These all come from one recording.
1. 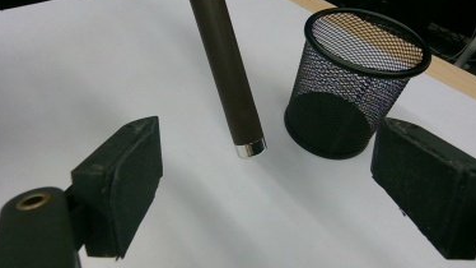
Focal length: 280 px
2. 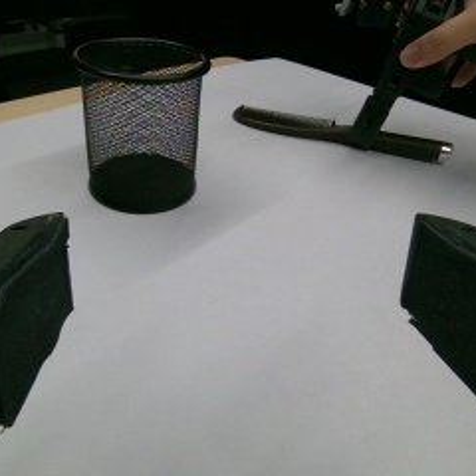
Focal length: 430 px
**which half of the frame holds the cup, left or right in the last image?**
Left.

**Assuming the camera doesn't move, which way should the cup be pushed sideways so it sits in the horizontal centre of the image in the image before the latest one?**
Left.

